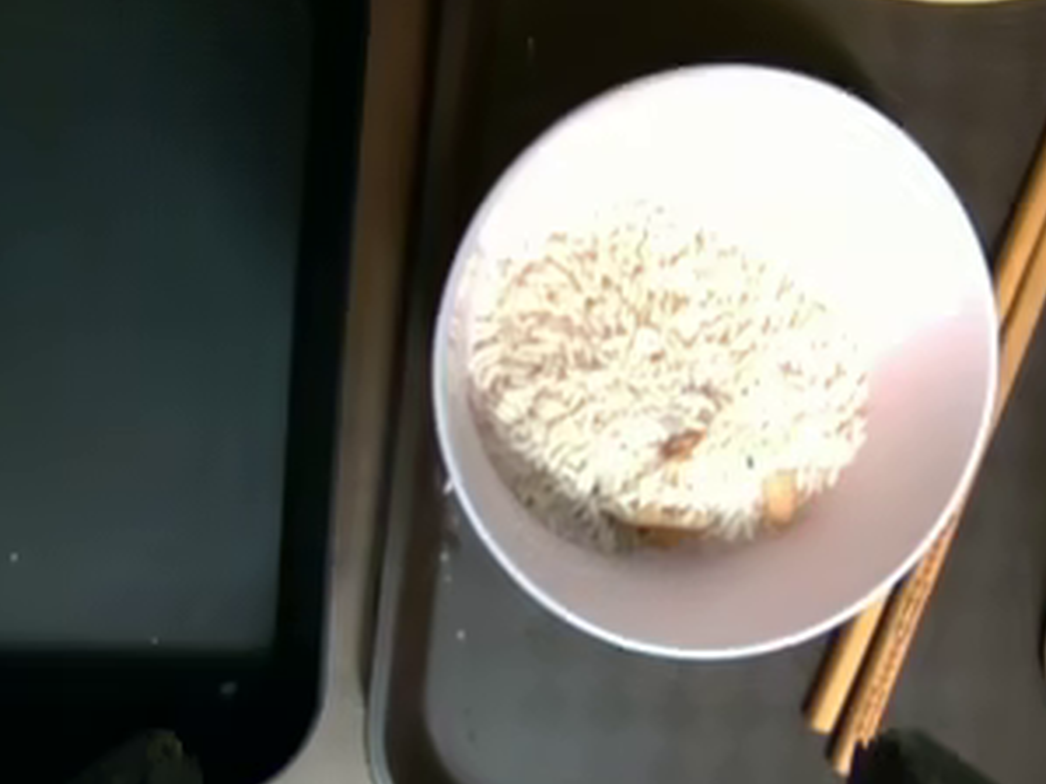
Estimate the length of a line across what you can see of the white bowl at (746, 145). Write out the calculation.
True size: about 12.6 cm
Edge pixels: (715, 68), (715, 656)
Size in the image = 656 - 68 = 588 px
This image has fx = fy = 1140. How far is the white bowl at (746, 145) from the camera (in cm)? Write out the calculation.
Depth = focal length * true size / size in the image = 1140 * 12.6 / 588 = 24.4 cm
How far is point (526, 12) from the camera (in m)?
0.255
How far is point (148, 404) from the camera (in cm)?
25.0
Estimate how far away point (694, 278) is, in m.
0.264
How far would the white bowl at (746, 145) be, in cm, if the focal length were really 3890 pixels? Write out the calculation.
Depth = focal length * true size / size in the image = 3890 * 12.6 / 588 = 83.4 cm
